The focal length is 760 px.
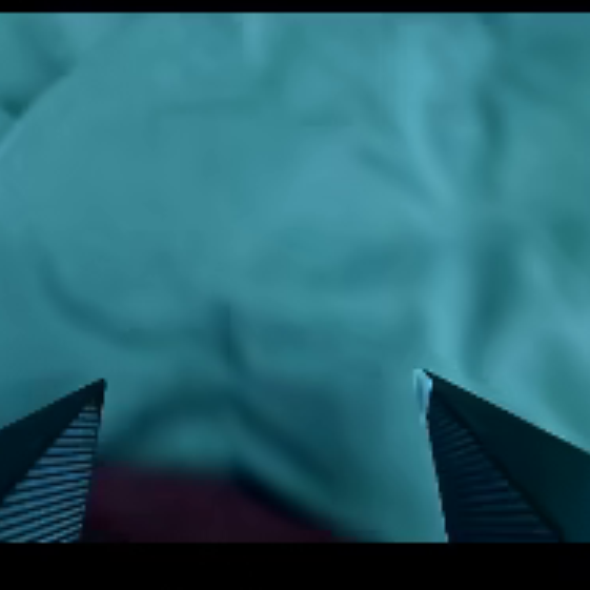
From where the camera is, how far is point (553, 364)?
0.24m

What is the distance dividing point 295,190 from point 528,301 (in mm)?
82

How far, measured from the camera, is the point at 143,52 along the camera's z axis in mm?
260

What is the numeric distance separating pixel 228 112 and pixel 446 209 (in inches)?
3.13

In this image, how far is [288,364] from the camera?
0.23 metres

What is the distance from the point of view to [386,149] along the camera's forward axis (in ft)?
0.82

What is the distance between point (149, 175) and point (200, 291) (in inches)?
1.76

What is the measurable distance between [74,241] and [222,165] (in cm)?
5.5

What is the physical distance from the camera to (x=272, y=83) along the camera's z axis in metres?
0.26

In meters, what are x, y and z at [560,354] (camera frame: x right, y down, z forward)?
(0.082, 0.019, 0.241)

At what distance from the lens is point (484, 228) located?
0.811 feet

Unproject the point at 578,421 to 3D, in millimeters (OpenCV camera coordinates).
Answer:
(87, 39, 238)

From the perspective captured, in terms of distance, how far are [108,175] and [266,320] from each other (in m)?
0.07

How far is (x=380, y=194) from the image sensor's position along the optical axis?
0.819 ft

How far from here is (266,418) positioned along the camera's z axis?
22.9cm

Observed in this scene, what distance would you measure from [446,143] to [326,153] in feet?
0.13

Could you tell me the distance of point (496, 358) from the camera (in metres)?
0.24

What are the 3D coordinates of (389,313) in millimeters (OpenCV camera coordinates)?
(30, 6, 244)
